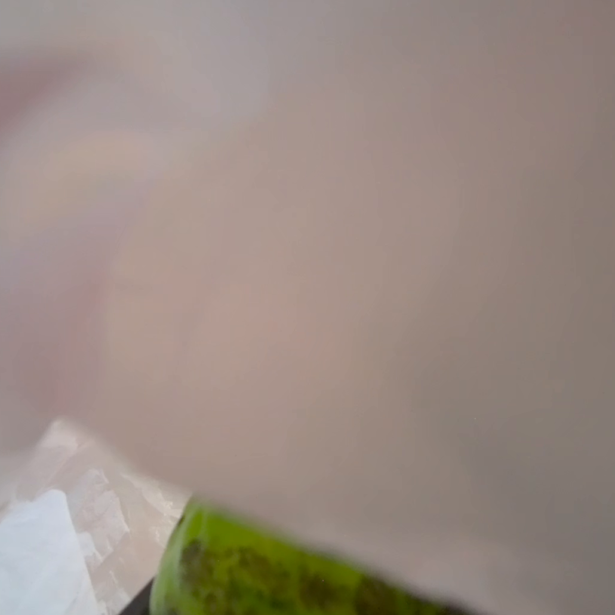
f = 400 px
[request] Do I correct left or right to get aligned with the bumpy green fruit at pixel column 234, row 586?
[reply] Left, as far as I can tell.
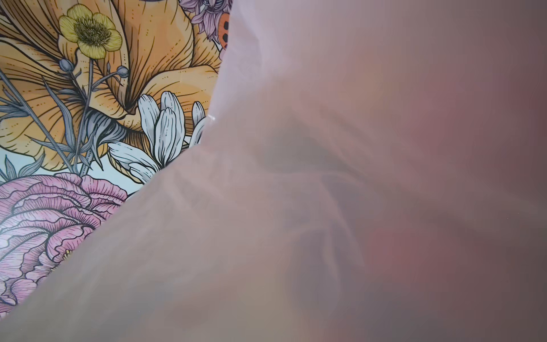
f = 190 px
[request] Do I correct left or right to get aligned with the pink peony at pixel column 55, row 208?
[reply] Left, as far as I can tell.
